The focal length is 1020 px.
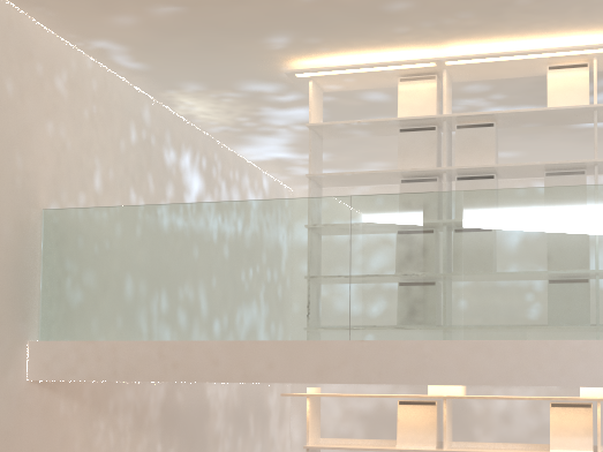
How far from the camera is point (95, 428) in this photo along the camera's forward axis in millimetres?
6416

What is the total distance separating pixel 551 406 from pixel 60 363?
300 cm

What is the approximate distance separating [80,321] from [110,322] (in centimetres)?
19

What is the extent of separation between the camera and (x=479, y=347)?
197 inches

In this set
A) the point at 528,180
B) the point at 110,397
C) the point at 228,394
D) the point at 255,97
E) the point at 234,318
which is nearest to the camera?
the point at 234,318

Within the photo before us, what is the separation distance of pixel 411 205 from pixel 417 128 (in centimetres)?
141

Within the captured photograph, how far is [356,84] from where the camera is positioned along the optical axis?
690cm

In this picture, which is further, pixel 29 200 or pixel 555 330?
pixel 29 200

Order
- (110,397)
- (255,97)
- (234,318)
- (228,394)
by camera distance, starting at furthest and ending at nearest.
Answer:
(228,394), (255,97), (110,397), (234,318)

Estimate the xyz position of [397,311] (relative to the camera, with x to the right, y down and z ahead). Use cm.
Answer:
(49, 44, 526)

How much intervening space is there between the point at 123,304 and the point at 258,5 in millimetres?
1810

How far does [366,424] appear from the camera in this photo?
10.5 metres

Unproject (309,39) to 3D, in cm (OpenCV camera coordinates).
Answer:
(5, -111, 627)

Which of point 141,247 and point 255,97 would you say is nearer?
point 141,247

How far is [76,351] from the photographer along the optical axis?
5594 mm

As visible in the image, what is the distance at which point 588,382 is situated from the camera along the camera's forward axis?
4856mm

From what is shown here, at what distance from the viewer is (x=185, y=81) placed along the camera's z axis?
712 centimetres

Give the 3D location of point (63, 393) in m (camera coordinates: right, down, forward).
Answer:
(-1.43, 1.01, 6.05)

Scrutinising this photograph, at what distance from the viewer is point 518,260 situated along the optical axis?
5.14 metres

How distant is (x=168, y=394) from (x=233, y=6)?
3149 millimetres

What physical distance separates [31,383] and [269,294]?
1.47m

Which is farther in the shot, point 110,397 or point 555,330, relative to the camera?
point 110,397

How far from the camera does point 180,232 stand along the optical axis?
565 centimetres
